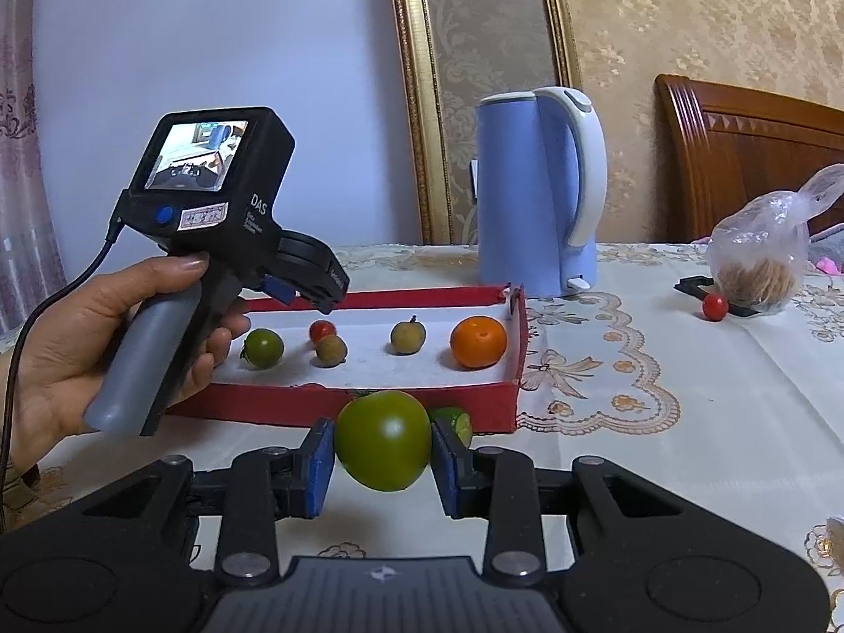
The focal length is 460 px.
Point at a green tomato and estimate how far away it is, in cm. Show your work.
Location: (384, 440)
Endpoints: (383, 390), (383, 491)
Apparent size = 491 - 390 = 101 px
True size ≈ 3.0 cm
Depth = focal length · true size / apparent size = 460 · 3.0 / 101 = 13.7 cm
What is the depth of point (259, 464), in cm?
8.7
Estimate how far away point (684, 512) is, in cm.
6.0
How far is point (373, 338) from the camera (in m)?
0.441
